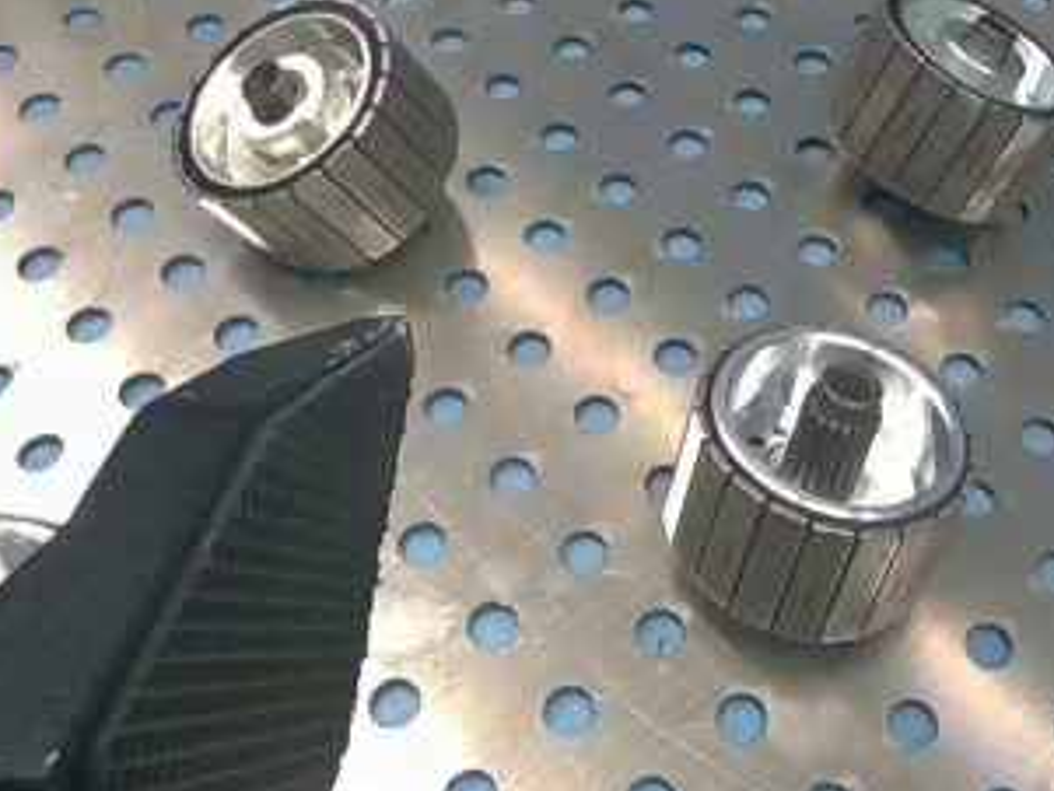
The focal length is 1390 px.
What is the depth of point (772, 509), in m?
0.168
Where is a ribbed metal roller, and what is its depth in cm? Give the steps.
Position in the image: (824, 453)
Edge pixels: (767, 627), (863, 338)
Size in the image = √((863 - 767)² + (627 - 338)²) = 305 px
Physical size ≈ 4.1 cm
Distance from the camera = focal length × physical size / size in the image = 1390 × 4.1 / 305 = 18.7 cm
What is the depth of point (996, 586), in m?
0.197
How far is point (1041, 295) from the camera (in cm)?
23.3
